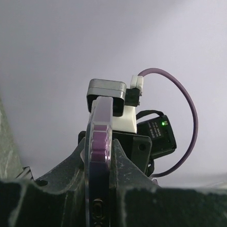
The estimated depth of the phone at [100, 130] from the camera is 0.100m.
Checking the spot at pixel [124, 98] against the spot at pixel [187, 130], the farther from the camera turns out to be the spot at pixel [187, 130].
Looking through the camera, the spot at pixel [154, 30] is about 0.780m away.
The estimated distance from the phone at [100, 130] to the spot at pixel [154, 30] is 0.758m.
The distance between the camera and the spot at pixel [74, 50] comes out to 0.770m.
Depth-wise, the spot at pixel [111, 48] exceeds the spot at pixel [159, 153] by 0.438m.
